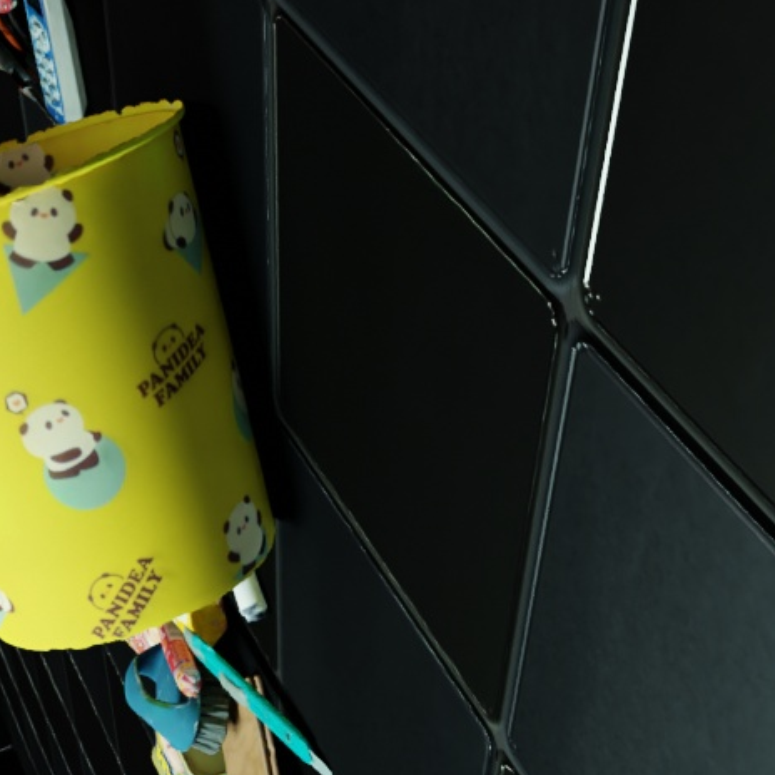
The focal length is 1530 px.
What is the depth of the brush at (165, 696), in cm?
116.2
